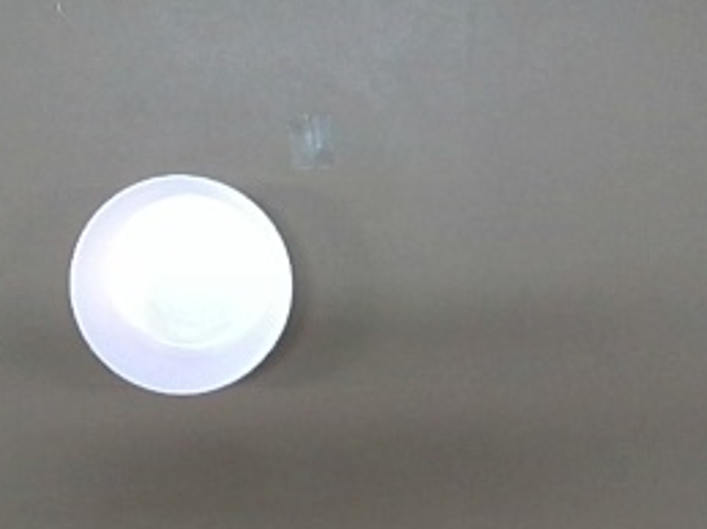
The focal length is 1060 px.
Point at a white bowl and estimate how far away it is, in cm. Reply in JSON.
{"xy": [178, 263], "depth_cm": 60.5}
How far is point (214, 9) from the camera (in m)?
0.595
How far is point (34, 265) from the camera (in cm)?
60.9
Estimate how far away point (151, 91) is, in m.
0.599
